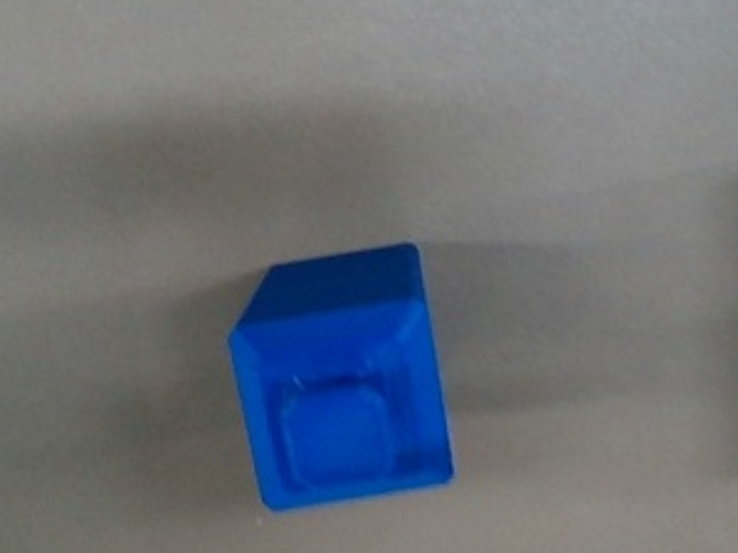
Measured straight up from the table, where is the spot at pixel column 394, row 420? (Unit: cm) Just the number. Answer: 6.7
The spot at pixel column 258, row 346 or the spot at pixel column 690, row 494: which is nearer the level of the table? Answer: spot at pixel column 690, row 494
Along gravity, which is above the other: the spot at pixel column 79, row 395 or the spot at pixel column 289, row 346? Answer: spot at pixel column 289, row 346
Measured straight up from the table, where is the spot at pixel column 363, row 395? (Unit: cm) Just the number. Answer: 7.0
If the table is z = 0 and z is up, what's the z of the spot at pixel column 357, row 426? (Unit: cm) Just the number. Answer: 6.9
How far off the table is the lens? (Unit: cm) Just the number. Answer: 27.2
